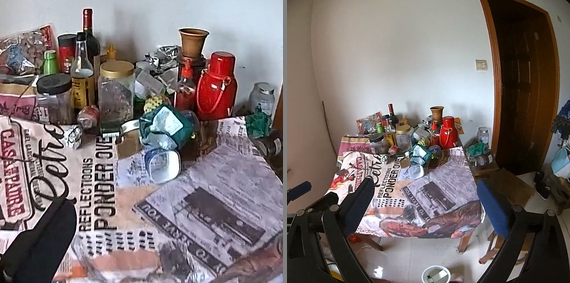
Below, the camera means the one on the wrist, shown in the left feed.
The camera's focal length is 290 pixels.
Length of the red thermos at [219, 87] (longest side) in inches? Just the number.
7.0

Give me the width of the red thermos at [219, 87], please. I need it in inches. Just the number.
4.0

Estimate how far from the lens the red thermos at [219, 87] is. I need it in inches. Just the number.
28.1

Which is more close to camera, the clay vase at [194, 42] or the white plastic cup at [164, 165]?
white plastic cup

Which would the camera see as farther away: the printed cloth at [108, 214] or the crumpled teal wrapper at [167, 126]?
crumpled teal wrapper

